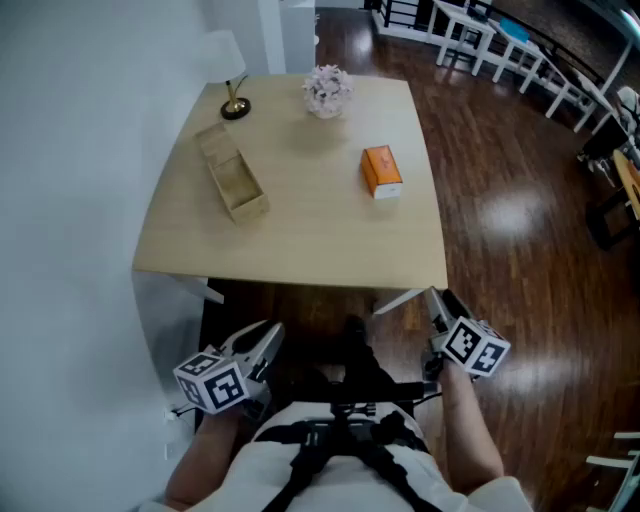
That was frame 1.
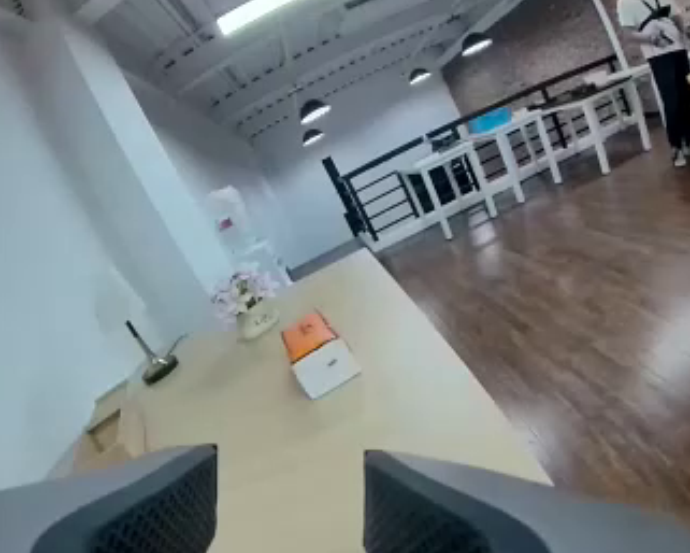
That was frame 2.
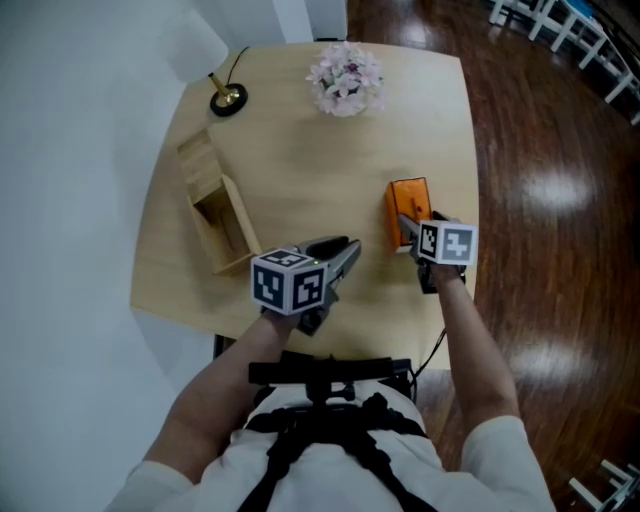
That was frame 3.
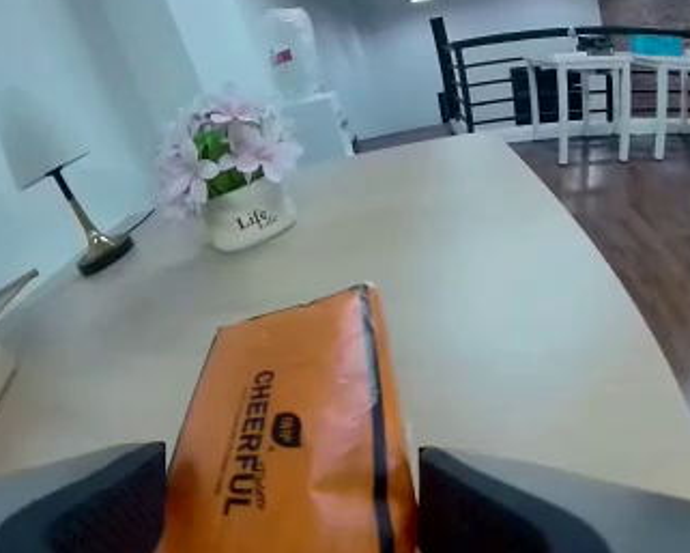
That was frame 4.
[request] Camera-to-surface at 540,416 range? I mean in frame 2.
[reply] about 107.5 centimetres
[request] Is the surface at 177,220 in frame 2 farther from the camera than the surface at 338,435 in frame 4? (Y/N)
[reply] Y
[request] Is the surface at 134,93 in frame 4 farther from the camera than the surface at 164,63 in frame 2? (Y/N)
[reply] N
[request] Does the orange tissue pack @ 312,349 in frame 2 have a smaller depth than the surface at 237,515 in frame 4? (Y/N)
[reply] N
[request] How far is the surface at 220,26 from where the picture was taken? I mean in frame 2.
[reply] about 188.9 centimetres
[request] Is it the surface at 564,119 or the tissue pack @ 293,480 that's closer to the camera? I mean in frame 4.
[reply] the tissue pack @ 293,480
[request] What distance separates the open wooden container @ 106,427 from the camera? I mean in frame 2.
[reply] about 54.8 centimetres
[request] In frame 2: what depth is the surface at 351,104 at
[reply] about 487.9 centimetres
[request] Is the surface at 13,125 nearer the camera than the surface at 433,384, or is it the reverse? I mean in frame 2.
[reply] the surface at 433,384
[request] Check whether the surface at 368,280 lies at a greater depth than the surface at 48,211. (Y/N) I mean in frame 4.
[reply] N
